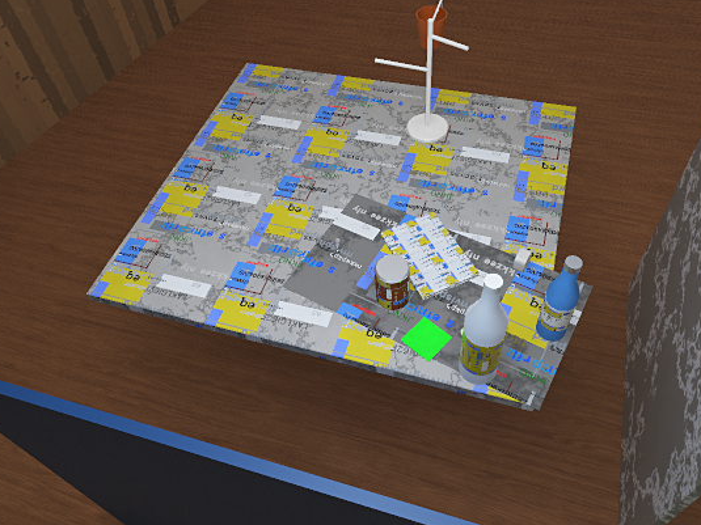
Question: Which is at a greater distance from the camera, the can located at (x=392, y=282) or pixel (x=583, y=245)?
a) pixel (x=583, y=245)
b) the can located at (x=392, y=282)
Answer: a

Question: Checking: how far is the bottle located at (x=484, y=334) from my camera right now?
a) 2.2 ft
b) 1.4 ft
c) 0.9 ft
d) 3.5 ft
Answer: d

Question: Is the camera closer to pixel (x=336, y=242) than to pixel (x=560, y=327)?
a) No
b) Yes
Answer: a

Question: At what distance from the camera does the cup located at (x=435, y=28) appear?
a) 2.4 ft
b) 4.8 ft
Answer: b

